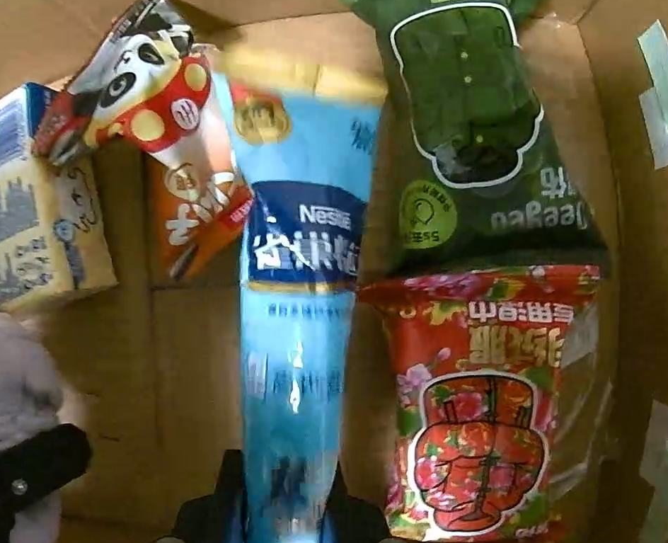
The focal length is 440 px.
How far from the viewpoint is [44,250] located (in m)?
0.13

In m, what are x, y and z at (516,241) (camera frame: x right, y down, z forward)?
(0.055, -0.011, 0.124)

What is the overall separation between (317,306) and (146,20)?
0.12 meters

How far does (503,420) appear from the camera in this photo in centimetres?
12.5

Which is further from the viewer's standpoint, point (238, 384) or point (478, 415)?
point (238, 384)

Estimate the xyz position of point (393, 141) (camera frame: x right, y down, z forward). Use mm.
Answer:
(22, -48, 155)

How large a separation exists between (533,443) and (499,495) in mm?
21

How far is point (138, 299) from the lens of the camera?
171 mm

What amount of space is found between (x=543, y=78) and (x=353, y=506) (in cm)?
17.3

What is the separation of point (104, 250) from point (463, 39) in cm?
14.9

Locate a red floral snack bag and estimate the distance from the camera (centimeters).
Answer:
(484, 410), 12.7 centimeters

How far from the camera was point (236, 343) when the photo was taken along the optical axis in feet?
0.55

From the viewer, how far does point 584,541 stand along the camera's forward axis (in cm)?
14.6

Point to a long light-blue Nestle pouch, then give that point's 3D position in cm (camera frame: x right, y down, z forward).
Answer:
(293, 326), at (-0.8, 1.1, 9.0)

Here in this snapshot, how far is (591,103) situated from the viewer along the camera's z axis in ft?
0.50

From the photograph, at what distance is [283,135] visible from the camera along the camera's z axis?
89 millimetres

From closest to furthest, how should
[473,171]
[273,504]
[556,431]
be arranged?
1. [273,504]
2. [473,171]
3. [556,431]

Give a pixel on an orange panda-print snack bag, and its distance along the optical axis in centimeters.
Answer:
(176, 156), 13.1 centimeters

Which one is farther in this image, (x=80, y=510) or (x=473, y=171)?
(x=80, y=510)

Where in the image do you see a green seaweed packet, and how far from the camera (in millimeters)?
(473, 106), 116 millimeters

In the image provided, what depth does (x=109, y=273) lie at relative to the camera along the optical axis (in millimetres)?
157
